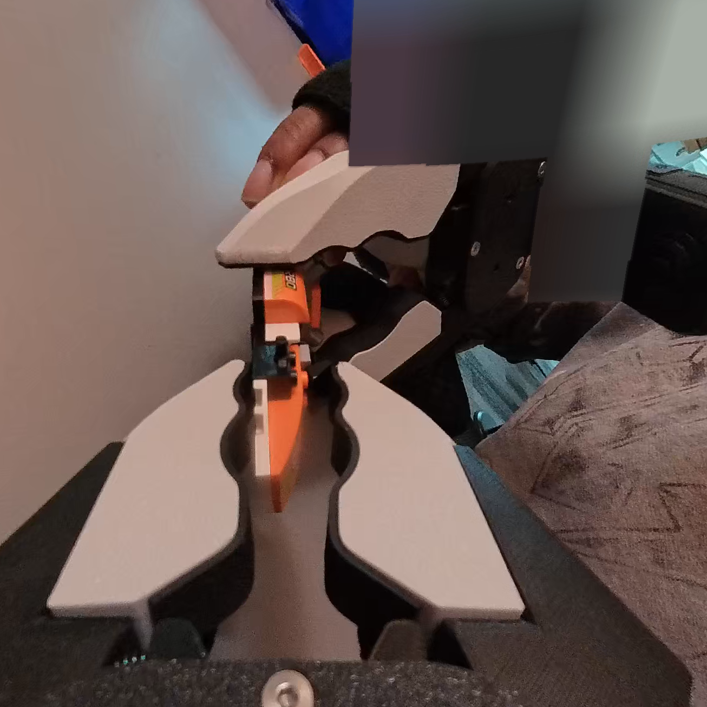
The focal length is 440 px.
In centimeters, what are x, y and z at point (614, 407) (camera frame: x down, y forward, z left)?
(3.5, 28.0, -15.1)

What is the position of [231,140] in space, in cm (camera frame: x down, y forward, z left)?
(-15.5, 33.3, 9.4)

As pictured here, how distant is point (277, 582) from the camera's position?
0.606ft

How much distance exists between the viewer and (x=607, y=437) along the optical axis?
0.874 feet

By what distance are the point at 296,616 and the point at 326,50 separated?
0.639 m

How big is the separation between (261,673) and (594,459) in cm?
26.0

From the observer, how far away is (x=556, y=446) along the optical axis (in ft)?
0.943

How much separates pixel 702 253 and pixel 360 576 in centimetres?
15.7

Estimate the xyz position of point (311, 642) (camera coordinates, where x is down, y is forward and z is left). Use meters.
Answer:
(0.132, 0.183, 0.020)

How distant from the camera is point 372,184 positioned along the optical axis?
0.479ft

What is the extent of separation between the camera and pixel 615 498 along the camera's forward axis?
24.0 cm

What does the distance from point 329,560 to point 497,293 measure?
6.91 inches

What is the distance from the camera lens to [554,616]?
0.206 feet

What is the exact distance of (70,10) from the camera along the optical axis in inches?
10.18

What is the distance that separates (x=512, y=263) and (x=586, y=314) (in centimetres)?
19.5

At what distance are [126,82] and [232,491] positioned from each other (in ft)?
0.966

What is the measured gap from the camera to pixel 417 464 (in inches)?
3.51

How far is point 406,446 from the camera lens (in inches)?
3.71
